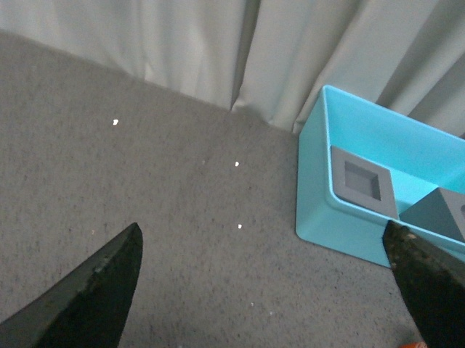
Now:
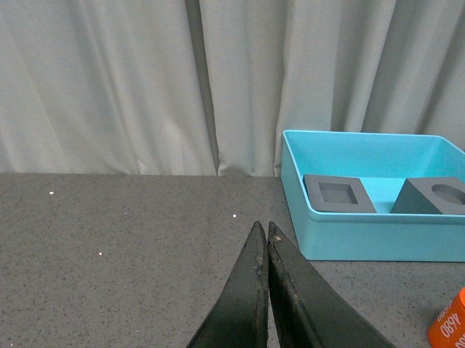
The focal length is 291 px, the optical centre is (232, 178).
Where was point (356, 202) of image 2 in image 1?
[378, 198]
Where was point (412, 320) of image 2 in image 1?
[385, 335]
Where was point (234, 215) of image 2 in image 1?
[236, 163]
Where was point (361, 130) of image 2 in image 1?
[409, 113]
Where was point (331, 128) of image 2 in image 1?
[378, 101]
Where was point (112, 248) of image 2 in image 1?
[90, 157]
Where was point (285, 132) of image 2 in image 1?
[326, 87]
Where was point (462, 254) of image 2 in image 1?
hidden
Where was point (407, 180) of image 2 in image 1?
[439, 189]
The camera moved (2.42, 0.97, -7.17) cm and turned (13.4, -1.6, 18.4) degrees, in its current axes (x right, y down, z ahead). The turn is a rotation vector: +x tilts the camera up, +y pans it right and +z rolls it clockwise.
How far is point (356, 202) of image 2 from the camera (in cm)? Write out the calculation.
In image 1: (378, 198)
Lens distortion: small
Corrected for the turn = (378, 198) rotated by (-13.4, 1.6, -18.4) degrees = (402, 217)
Parallax in x = 402 − 356 = 46 px
Pixels from centre = 402 − 232 = 170 px
Depth = (focal length × move right − pixels from centre × move ahead) / parallax = (291 × 2.42 − 170 × (-7.17)) / 46 = (704.22 − (-1218.9)) / 46 = 1923.12 / 46 = 41.8 cm
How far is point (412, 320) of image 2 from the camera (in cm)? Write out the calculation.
In image 1: (385, 335)
Lens distortion: small
Corrected for the turn = (385, 335) rotated by (-13.4, 1.6, -18.4) degrees = (481, 367)
Parallax in x = 481 − 412 = 69 px
Pixels from centre = 481 − 232 = 249 px
Depth = (focal length × move right − pixels from centre × move ahead) / parallax = (291 × 2.42 − 249 × (-7.17)) / 69 = (704.22 − (-1785.33)) / 69 = 2489.55 / 69 = 36.1 cm
